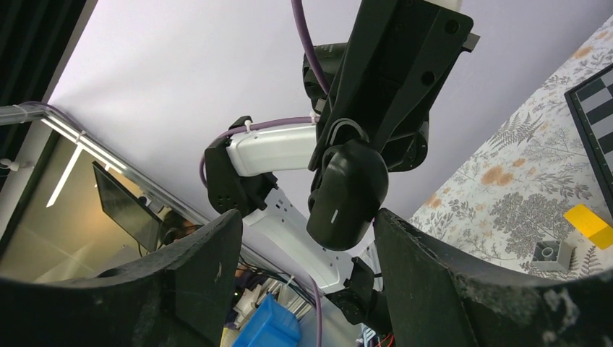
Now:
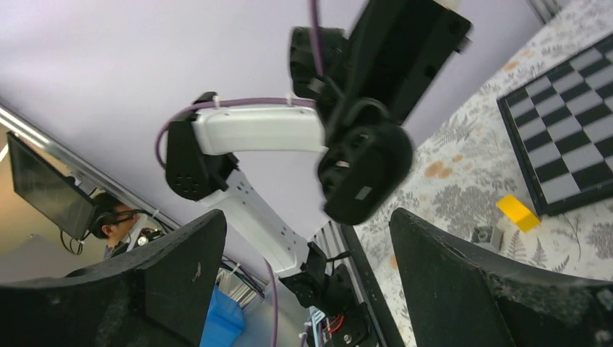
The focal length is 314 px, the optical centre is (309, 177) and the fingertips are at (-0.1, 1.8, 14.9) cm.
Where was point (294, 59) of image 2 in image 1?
[307, 79]
